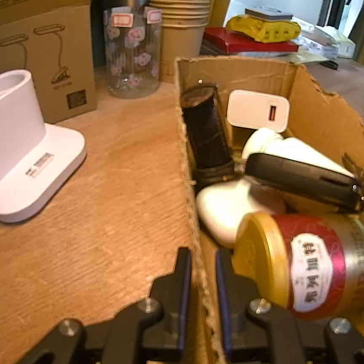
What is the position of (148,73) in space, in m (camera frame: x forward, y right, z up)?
(0.274, -0.039, 0.123)

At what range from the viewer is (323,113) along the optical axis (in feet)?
0.614

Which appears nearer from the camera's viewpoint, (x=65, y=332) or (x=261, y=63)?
(x=65, y=332)

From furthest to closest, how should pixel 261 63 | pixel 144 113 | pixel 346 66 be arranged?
pixel 346 66 > pixel 144 113 > pixel 261 63

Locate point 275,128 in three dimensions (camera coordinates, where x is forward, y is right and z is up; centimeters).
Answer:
(18.7, 7.1, 4.2)

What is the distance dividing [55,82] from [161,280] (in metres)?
0.222

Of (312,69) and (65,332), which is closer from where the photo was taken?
(65,332)

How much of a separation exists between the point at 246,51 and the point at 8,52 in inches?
13.81

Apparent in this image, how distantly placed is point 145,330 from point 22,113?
0.186 m

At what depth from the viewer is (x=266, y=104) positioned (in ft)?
0.606

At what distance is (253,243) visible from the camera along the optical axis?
0.104m

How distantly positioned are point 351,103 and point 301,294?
0.370 metres

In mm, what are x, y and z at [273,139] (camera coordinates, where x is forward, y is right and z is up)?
(174, 64, 30)

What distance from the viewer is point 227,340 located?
0.064m

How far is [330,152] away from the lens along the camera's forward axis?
0.179 meters

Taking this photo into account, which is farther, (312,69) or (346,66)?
(346,66)

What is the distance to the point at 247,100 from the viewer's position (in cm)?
18.7

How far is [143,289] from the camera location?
0.440 feet

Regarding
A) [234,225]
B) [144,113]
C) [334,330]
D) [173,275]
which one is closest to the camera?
[334,330]

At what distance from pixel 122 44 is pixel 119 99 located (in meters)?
0.068

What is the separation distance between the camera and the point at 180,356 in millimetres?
64

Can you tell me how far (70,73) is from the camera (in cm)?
22.6

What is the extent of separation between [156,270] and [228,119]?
0.123 metres
